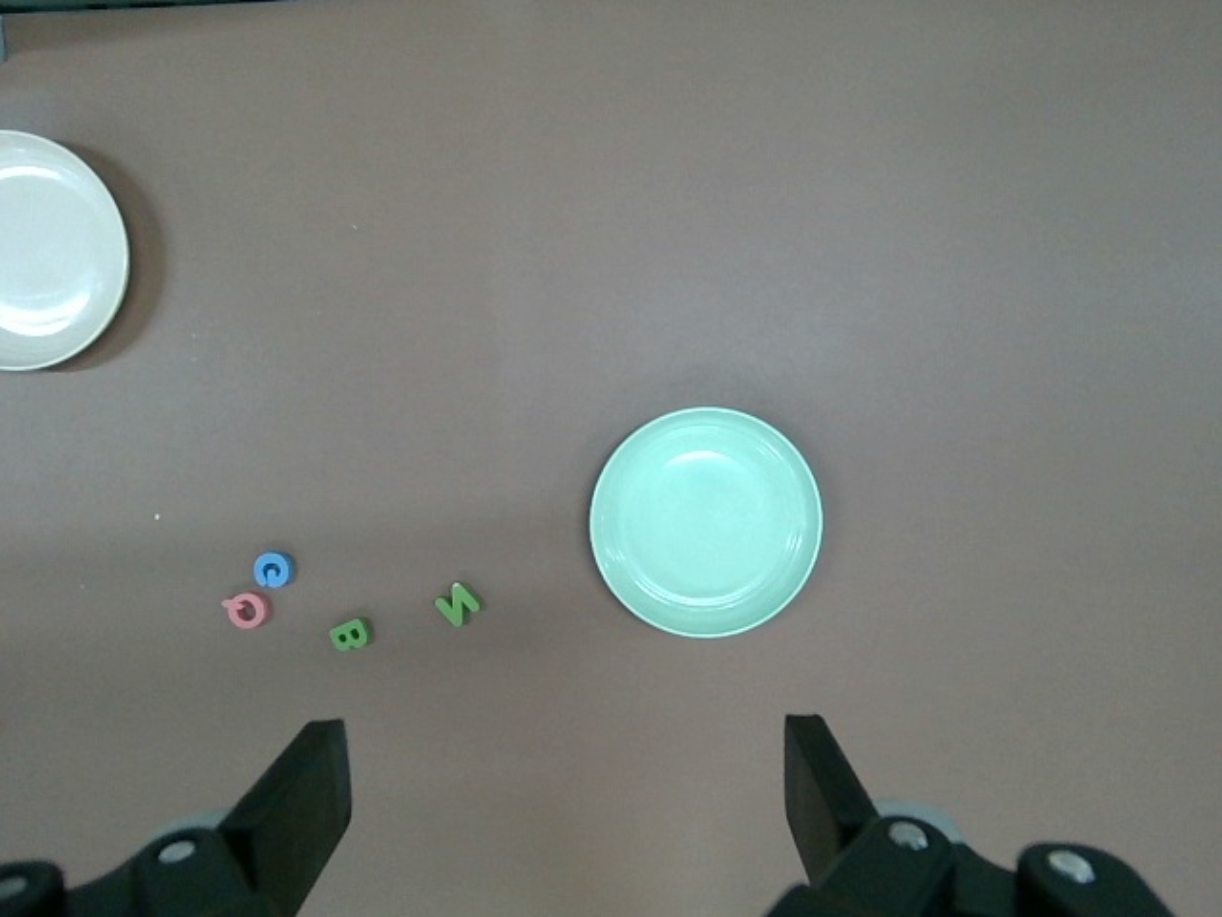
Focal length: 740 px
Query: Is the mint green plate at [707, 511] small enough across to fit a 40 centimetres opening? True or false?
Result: true
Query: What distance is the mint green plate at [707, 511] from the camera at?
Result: 64.8 centimetres
